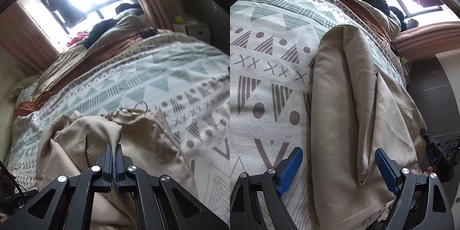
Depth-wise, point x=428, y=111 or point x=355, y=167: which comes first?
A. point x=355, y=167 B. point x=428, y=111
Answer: A.
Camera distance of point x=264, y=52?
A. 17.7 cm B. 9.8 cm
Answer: B.
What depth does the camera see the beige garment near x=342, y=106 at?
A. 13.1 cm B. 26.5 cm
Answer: A.
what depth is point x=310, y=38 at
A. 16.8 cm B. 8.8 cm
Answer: A.
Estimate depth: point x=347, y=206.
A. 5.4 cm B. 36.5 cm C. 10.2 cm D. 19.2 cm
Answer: C.
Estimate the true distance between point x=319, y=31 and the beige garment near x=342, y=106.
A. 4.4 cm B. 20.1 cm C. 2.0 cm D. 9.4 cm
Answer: B.
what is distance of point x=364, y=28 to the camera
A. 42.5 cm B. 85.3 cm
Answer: A.
